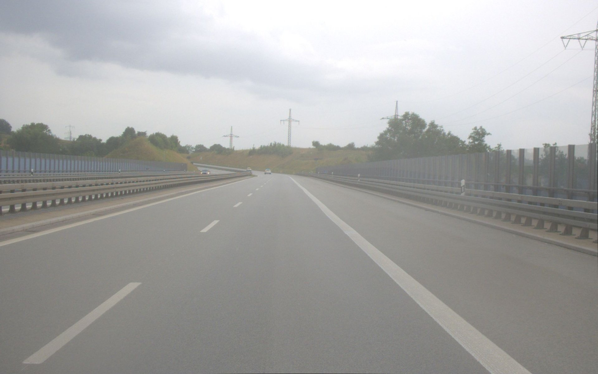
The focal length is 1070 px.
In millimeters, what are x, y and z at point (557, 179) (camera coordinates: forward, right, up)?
(30622, 7483, 107)

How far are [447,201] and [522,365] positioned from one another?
36.2m

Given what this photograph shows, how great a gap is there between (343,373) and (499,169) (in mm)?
33378

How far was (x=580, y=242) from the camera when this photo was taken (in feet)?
73.0

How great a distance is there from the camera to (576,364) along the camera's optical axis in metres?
8.55

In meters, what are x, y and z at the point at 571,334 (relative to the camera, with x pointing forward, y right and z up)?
(10.12, 2.60, -1.42)

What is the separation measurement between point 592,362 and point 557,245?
45.1 ft

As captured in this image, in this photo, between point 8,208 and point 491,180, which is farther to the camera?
point 491,180

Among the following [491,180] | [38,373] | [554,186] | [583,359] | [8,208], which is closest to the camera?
[38,373]

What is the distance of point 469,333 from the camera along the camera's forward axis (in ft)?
33.2

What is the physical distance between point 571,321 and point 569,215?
13.8 m

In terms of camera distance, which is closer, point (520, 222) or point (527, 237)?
point (527, 237)

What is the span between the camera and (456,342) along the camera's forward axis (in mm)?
9543

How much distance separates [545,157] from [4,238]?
17056 mm

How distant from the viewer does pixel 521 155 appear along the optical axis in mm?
36610

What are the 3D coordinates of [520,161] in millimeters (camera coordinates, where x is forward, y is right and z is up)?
(36597, 7652, 726)

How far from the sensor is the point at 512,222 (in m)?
29.9

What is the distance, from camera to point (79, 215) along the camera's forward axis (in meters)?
31.6

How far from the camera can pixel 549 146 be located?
3262 centimetres

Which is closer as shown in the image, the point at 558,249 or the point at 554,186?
the point at 558,249

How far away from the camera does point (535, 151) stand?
3469cm

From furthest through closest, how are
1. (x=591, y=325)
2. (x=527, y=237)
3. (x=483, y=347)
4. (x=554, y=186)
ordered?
1. (x=554, y=186)
2. (x=527, y=237)
3. (x=591, y=325)
4. (x=483, y=347)

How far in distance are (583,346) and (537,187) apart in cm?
2467
